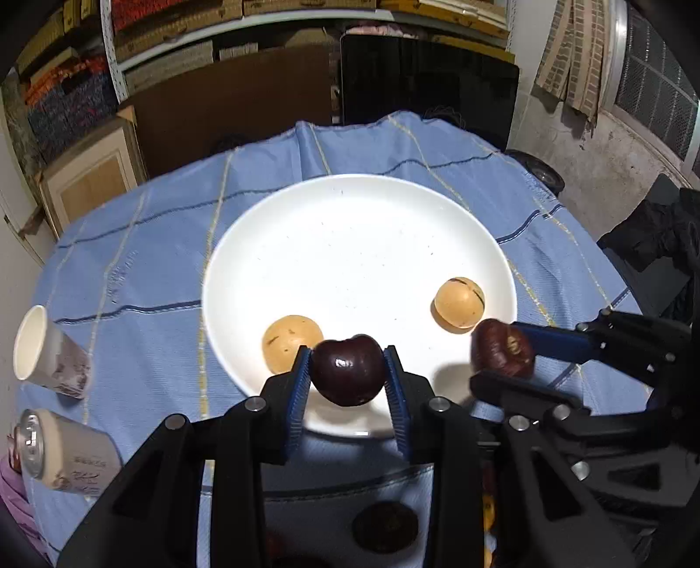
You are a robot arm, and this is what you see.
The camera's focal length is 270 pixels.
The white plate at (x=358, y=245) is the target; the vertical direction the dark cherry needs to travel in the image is up.
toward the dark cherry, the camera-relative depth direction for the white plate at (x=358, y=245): closer
